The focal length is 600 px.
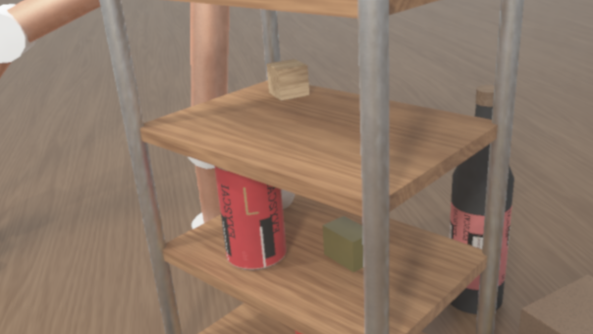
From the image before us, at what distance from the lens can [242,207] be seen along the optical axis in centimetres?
60.6

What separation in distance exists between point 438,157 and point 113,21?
1.090ft

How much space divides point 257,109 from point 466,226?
0.305 meters

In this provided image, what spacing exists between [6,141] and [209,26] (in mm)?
924

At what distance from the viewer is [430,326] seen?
0.783 metres

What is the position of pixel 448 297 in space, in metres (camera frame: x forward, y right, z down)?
(0.582, 0.148, 0.127)

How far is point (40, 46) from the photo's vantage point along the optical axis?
2634 millimetres

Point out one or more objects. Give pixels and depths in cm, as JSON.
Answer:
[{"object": "block", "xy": [344, 243], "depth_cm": 62.2}]

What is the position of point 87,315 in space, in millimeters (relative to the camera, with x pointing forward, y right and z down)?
(857, -294, 210)

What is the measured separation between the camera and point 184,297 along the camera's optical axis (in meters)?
0.881

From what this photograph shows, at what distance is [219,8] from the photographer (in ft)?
2.828

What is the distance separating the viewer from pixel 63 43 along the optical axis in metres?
2.663

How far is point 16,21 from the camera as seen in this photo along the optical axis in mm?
885

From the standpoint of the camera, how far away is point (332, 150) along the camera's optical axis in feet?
1.779
